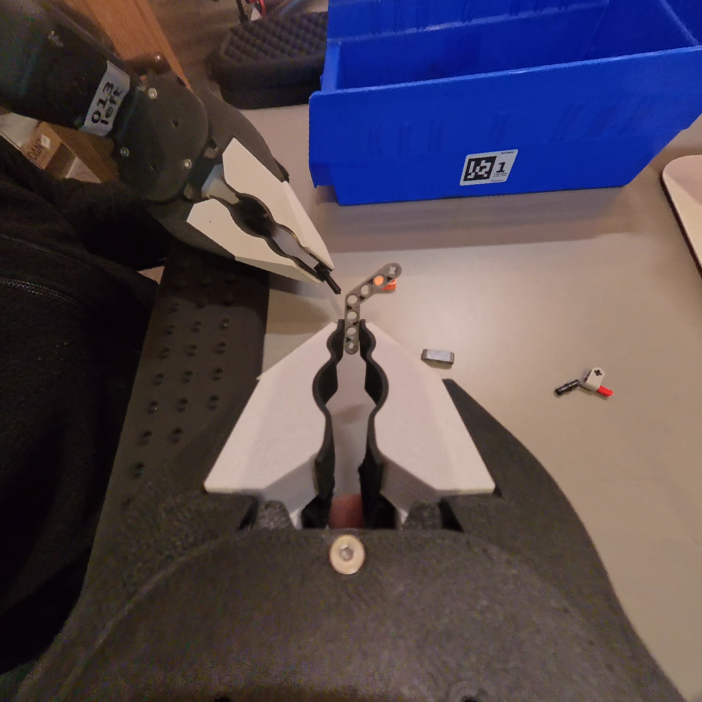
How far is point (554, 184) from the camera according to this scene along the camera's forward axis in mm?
268

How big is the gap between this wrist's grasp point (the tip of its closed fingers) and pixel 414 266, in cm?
13.7

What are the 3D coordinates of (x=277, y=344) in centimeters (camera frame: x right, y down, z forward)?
(-6.2, -0.6, 24.8)

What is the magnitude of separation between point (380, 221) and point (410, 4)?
0.745ft

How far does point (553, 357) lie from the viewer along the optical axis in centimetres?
21.6

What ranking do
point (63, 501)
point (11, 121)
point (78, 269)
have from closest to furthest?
point (63, 501), point (78, 269), point (11, 121)

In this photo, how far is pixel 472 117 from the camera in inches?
8.40

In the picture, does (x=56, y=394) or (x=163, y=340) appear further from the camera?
(x=163, y=340)

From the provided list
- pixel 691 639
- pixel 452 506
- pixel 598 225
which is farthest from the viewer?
pixel 598 225

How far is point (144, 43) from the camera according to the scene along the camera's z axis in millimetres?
437

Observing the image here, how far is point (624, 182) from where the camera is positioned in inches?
10.32

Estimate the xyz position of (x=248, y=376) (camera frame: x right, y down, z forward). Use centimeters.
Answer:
(-7.7, 1.9, 22.1)

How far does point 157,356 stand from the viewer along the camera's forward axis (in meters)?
0.233

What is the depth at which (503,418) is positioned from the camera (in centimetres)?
20.4

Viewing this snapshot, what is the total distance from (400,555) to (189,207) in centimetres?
23.7

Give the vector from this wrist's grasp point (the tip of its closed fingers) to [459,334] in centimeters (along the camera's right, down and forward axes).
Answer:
(8.5, 0.2, 8.0)

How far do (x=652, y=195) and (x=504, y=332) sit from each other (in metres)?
0.194

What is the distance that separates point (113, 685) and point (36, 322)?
240 millimetres

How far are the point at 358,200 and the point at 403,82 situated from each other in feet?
0.630

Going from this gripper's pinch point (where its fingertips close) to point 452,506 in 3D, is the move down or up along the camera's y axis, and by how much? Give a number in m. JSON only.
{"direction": "down", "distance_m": 0.047}

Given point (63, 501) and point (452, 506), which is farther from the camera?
point (63, 501)

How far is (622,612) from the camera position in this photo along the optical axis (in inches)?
1.84

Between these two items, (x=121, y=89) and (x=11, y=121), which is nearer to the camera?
(x=121, y=89)

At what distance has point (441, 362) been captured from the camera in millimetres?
225

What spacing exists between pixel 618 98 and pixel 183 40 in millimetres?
3077

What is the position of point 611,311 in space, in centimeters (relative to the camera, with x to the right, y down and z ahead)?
(19.8, -3.0, 22.4)

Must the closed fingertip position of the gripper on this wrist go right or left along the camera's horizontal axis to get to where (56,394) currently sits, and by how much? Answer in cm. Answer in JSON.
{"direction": "left", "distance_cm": 19.3}
